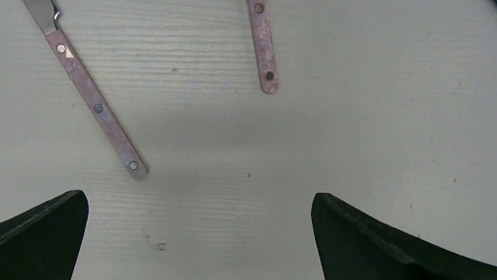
Q: Turn the photo upside down with a half-turn. Is the pink-handled knife at (61,43) then to the right or left of the pink-handled fork at (255,4)?
A: right
Q: Is the left half of the image free of the pink-handled knife at (61,43)?
A: no
